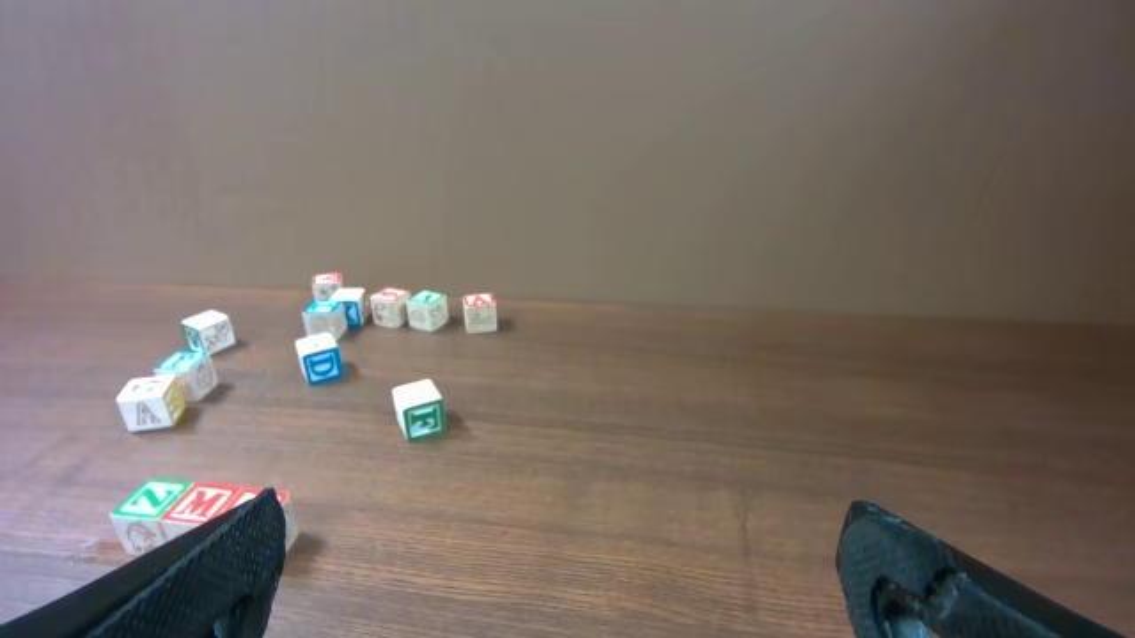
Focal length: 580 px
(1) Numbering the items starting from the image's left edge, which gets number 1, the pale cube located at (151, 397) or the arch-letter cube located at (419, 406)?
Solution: the pale cube
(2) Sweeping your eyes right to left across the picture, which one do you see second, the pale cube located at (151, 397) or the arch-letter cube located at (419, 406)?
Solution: the pale cube
